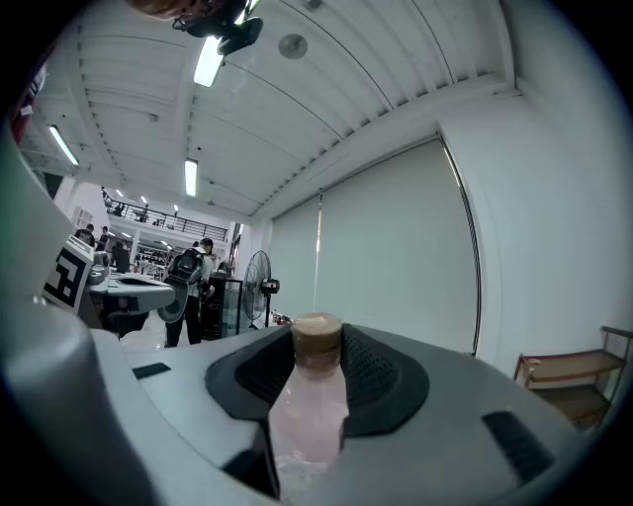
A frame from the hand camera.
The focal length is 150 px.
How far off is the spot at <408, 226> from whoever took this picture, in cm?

Depth: 126 cm.

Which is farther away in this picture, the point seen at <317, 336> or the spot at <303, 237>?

The spot at <303, 237> is deeper.

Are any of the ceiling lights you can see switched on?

Yes, they are lit.

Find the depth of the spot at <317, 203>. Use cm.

About 240 cm.

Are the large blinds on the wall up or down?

The large blinds are pulled down.

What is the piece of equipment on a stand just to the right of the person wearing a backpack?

A fan

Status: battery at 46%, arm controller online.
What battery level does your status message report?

46%

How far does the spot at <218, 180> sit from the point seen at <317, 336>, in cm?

About 360 cm apart.

